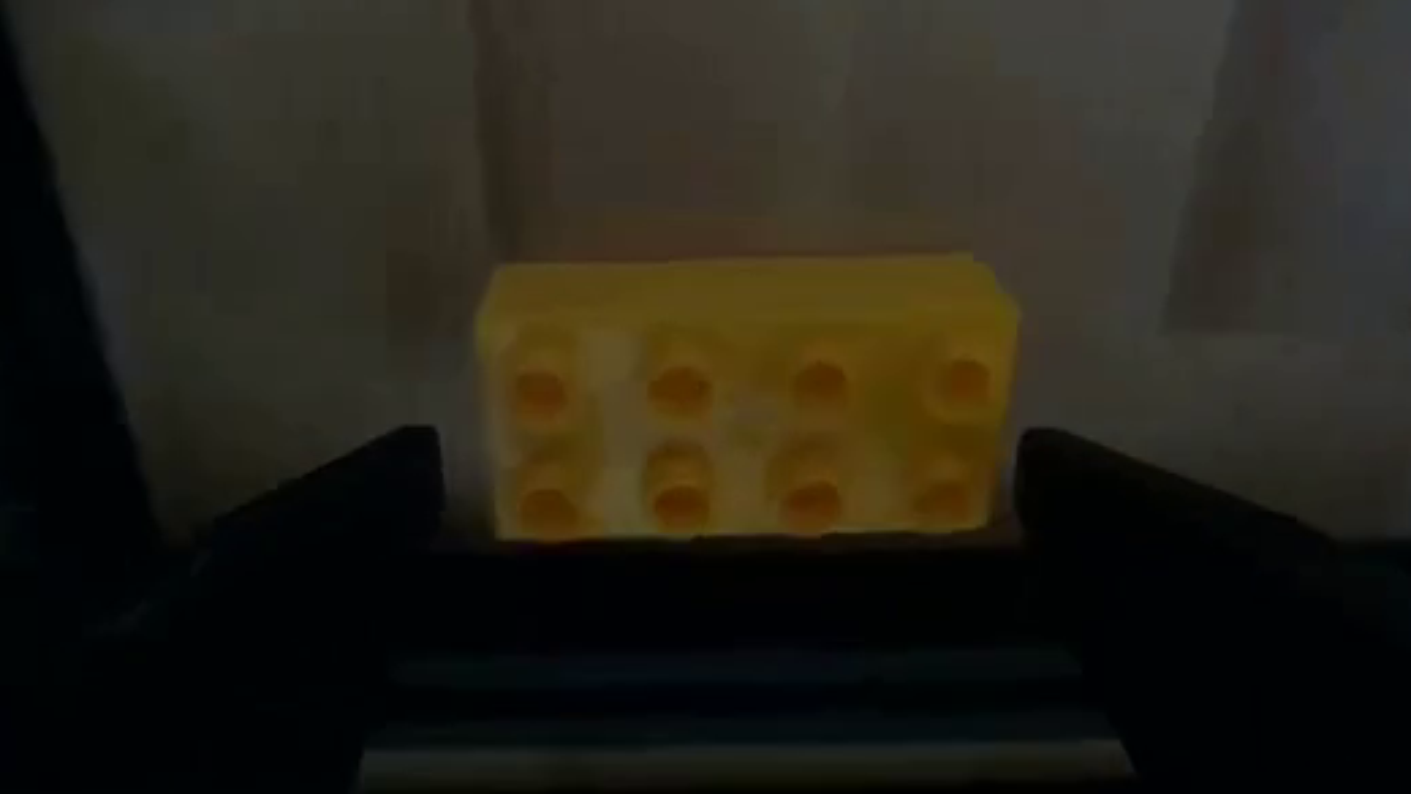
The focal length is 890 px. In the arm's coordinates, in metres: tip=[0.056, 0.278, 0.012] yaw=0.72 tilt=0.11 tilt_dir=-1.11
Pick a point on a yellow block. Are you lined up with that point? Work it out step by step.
Yellow block: at (748, 395)
Where the gripper would land: (742, 460)
Error right in the picture ≈ 0.001 m
Error up in the picture ≈ 0.009 m
Picture right, in the arm's axes = (cos(yaw), sin(yaw)) = (cos(0.72), sin(0.72)) = (0.752, 0.659)
Picture up, in the arm's axes = (-sin(yaw), cos(yaw)) = (-0.659, 0.752)
Move = error right · picture right + error up · picture up = 0.001 · (0.752, 0.659) + 0.009 · (-0.659, 0.752) = (-0.005, 0.007) m
Goal = tip + move = (0.056, 0.278) + (-0.005, 0.007) = (0.051, 0.285) m
Distance to move = √((-0.005)² + 0.007²) = 0.009 m
Lined up (within 0.02 m)? 0.009 < 0.02, so yes
